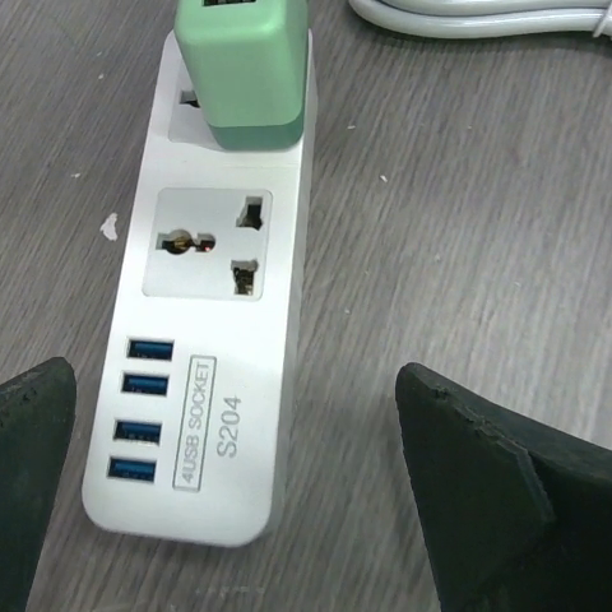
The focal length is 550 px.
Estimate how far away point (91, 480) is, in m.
0.139
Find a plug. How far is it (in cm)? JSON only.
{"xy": [241, 64], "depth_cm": 12.7}
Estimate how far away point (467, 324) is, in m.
0.167
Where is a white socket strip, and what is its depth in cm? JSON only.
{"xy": [213, 383], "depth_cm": 14.2}
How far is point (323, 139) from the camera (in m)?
0.195
